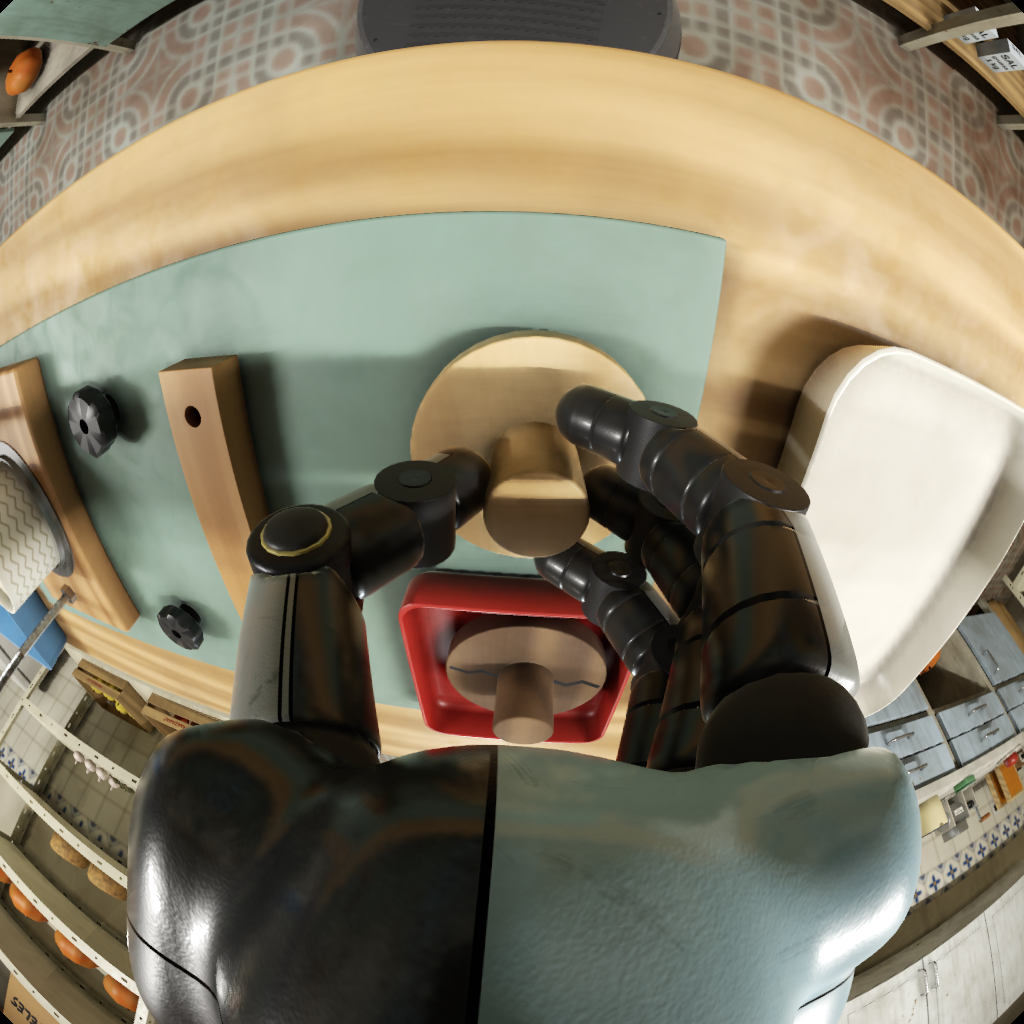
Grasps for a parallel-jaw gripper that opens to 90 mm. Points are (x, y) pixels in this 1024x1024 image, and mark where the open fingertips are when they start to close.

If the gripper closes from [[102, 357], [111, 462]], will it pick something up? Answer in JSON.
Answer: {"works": true}

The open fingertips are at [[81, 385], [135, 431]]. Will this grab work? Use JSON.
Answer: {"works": true}

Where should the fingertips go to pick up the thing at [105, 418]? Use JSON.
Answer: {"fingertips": [[88, 368], [125, 457]]}

